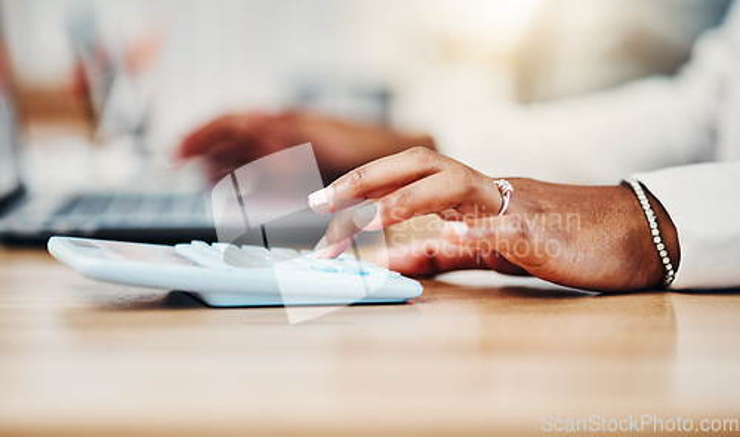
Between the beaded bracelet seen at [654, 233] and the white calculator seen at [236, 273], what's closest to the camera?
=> the white calculator
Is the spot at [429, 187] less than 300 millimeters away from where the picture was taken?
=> no
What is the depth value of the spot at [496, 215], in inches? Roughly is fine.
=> 19 inches
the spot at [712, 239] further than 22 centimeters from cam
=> yes
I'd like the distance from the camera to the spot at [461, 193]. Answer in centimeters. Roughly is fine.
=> 46 centimeters
